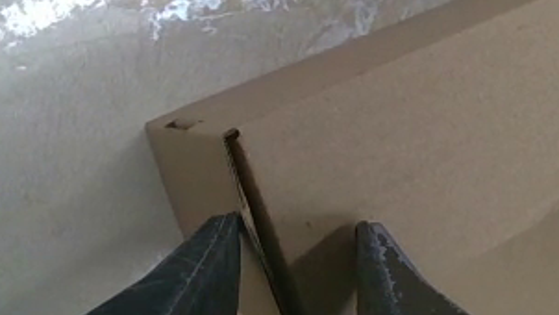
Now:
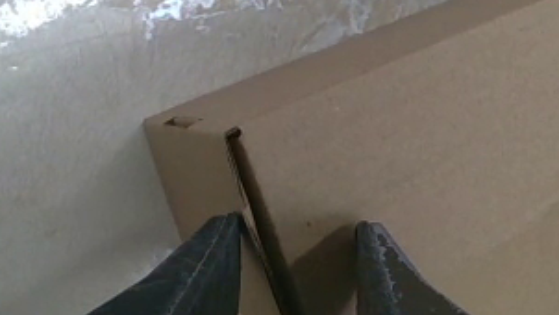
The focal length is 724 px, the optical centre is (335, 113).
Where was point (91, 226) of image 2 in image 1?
[97, 226]
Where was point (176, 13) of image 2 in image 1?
[183, 14]
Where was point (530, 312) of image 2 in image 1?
[534, 314]
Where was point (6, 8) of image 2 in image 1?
[15, 8]
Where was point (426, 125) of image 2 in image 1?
[431, 126]
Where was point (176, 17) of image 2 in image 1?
[183, 18]
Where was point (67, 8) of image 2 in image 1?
[75, 9]
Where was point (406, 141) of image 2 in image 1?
[411, 142]
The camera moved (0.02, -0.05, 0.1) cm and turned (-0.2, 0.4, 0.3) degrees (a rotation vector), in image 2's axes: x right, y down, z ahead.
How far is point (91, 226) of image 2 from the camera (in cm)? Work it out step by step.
Match in image 1: (97, 226)
Lens distortion: small
With the camera's turn undone = (97, 226) rotated by (0.2, -0.4, -0.3) degrees = (92, 225)
Parallax in x = 92 - 91 = 1 px, too small to triangulate
Depth ~ 21.4 cm
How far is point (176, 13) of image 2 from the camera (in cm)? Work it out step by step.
Match in image 1: (183, 14)
Lens distortion: small
With the camera's turn undone = (183, 14) rotated by (0.2, -0.4, -0.3) degrees = (177, 12)
Parallax in x = 177 - 176 = 1 px, too small to triangulate
Depth ~ 22.4 cm
